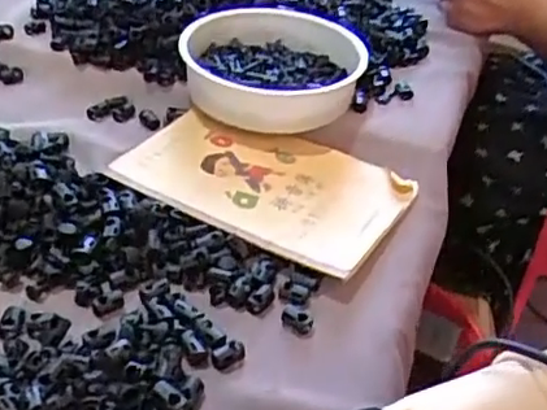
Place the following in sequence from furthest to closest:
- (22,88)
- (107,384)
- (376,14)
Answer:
(376,14) > (22,88) > (107,384)

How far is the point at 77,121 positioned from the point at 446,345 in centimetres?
40.1

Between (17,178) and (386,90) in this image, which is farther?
(386,90)

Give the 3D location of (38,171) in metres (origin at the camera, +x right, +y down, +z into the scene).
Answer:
(-0.170, -0.024, 0.527)

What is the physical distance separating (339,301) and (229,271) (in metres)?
0.08

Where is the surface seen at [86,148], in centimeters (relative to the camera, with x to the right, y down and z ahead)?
(-15.6, -4.7, 60.8)

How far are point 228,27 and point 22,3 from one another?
227mm

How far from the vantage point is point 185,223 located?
0.52 m

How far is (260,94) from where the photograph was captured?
59.6 centimetres

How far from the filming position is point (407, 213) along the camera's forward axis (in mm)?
566

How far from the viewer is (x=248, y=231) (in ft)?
1.71

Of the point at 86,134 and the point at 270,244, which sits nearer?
the point at 270,244

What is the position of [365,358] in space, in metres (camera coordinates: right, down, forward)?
(0.058, 0.096, 0.456)

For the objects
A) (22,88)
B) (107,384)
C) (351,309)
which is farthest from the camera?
(22,88)

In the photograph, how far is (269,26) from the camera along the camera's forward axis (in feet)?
2.35

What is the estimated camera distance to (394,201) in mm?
568

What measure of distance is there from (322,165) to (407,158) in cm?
7.5

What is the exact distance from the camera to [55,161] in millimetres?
543

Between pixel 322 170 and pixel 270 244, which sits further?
pixel 322 170

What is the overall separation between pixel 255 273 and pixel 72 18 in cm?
36.0

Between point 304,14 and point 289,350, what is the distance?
385mm

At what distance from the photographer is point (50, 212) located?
1.643 feet

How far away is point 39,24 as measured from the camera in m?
0.72
